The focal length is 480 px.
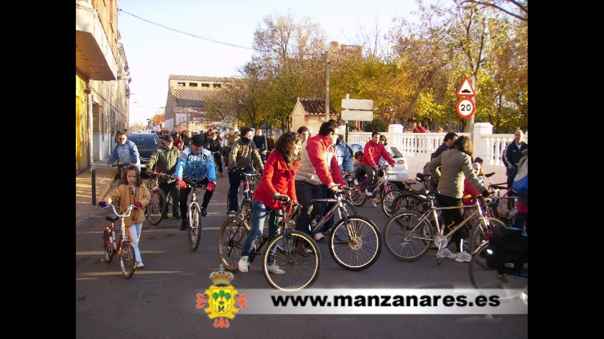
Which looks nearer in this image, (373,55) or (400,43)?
(400,43)

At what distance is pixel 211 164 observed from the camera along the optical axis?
8.00 meters

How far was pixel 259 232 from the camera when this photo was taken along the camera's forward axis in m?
5.66

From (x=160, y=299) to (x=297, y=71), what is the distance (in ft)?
106

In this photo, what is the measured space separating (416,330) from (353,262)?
76.7 inches

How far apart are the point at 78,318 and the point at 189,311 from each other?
3.41 ft

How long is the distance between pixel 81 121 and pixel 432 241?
17052 millimetres

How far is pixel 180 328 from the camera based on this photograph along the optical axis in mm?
4332

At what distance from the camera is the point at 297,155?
5.85 metres

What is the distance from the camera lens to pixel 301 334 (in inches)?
165

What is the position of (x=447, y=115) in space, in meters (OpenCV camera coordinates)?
(8.12, -3.01, 26.86)

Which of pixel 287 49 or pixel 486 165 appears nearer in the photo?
pixel 486 165

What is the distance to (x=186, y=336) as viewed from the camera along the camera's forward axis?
164 inches

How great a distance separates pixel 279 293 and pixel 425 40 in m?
11.7

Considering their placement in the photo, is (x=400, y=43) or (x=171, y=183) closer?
(x=171, y=183)

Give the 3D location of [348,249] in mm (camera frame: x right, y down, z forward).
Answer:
(600, 1028, 6168)

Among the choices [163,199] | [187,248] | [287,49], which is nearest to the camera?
[187,248]

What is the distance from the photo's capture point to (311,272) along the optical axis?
535 centimetres

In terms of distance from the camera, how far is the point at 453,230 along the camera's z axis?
20.6ft

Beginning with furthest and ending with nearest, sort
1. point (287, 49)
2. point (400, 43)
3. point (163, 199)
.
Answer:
point (287, 49), point (400, 43), point (163, 199)

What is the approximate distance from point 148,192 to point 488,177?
21.0 ft

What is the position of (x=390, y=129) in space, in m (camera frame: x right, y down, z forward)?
(3.64, -1.66, 19.94)

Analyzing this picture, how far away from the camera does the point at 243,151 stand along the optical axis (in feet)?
31.2
